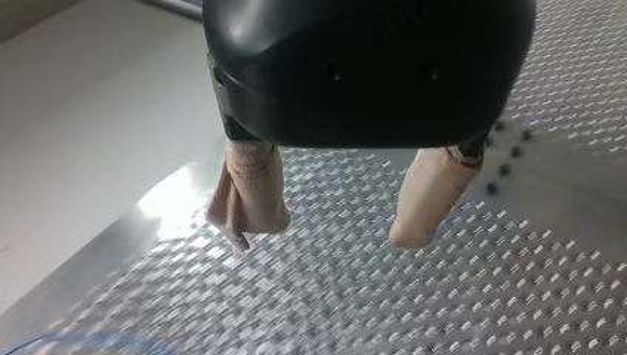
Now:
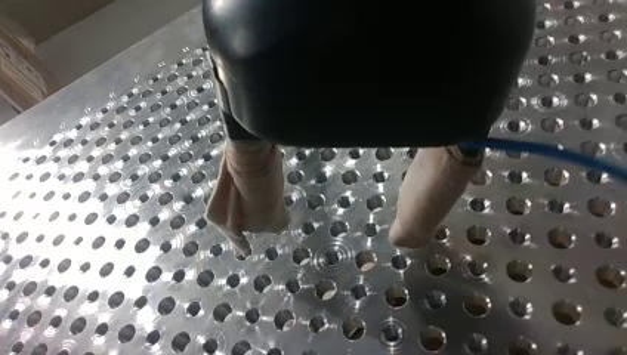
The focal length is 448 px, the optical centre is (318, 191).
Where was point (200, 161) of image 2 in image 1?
out of view
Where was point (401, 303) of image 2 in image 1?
out of view
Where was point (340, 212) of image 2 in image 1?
out of view
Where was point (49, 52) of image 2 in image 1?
out of view
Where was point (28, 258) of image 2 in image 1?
out of view
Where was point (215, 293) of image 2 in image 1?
out of view
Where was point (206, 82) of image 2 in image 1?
out of view
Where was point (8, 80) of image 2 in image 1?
out of view
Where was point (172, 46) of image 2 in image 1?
out of view
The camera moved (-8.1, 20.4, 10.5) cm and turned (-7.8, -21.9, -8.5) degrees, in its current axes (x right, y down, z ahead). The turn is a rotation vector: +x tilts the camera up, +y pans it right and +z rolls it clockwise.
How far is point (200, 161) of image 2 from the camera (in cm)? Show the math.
Match in image 1: out of view, so can't triangulate
Estimated depth ~ 24.9 cm
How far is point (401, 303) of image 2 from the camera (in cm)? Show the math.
Match in image 1: out of view, so can't triangulate
Estimated depth ~ 17.0 cm
